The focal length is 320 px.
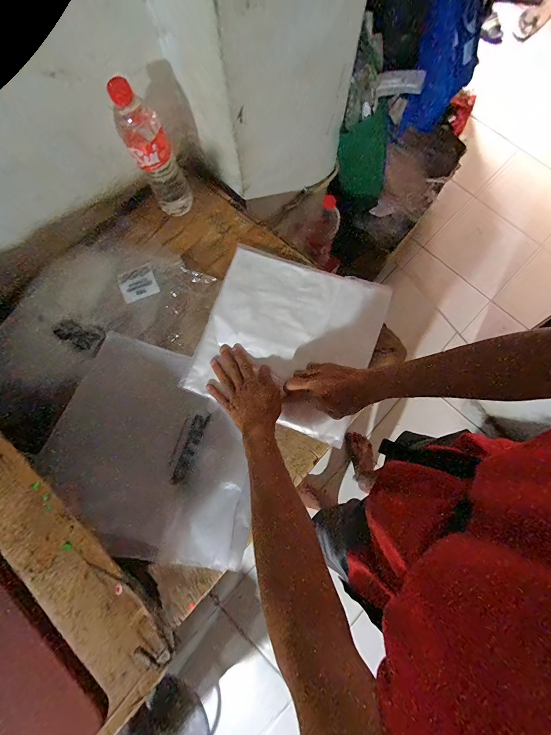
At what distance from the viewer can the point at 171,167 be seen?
514mm

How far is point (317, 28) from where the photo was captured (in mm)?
584

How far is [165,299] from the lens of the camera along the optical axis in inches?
22.69

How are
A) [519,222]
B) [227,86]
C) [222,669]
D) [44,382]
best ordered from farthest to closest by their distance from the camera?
[519,222], [222,669], [44,382], [227,86]

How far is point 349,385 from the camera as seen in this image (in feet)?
1.523

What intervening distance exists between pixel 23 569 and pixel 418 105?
1287mm

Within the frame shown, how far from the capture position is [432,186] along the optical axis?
3.726 ft

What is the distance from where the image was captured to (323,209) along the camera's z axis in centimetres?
84.2

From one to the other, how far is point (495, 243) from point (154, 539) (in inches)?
77.21

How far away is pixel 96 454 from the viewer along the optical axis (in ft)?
1.553

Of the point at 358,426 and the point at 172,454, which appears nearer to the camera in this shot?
the point at 172,454

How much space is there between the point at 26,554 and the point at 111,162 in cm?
63.9

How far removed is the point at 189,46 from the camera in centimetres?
43.7

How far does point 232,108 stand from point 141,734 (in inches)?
68.93

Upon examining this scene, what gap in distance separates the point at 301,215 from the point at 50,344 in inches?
25.79

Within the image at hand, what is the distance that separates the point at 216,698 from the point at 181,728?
0.145 meters

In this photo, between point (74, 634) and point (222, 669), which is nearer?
point (74, 634)

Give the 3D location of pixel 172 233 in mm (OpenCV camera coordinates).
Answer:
(-209, -273, 643)

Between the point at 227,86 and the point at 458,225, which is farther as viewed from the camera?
the point at 458,225

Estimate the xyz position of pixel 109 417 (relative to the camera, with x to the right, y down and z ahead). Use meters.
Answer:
(-0.265, 0.080, 0.506)

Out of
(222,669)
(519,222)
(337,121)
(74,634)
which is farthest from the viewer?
(519,222)

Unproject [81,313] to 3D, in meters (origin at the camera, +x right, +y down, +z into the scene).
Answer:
(-0.358, -0.100, 0.582)

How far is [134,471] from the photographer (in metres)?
0.488
